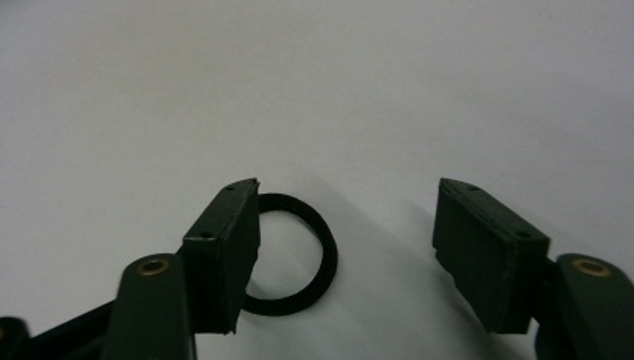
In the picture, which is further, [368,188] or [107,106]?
[107,106]

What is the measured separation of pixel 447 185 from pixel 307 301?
0.194ft

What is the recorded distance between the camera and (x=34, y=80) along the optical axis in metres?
0.21

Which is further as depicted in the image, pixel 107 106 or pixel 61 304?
pixel 107 106

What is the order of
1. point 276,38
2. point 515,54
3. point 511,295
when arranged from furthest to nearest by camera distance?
point 276,38, point 515,54, point 511,295

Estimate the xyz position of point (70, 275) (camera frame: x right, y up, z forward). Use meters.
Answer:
(-0.101, -0.039, 0.135)

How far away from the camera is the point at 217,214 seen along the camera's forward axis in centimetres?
7.6

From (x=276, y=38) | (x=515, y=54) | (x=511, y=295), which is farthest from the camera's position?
(x=276, y=38)

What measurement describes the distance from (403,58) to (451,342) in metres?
0.12

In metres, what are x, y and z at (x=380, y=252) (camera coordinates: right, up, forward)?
(0.022, -0.025, 0.115)

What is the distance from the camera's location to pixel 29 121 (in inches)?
7.45

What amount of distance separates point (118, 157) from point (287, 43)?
10.4cm

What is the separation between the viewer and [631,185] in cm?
11.0

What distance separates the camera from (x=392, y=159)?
132mm

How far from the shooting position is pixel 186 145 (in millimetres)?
157

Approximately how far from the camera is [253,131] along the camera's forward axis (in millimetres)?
153

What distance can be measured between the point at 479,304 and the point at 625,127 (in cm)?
10.0

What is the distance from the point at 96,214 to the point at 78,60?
4.87 inches

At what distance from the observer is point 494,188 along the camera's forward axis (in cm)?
11.9

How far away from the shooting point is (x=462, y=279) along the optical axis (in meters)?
0.08

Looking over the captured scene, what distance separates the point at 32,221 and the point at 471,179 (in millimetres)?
192

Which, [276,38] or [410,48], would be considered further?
[276,38]

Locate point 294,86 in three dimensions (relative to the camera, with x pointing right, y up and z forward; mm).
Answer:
(-11, 46, 162)
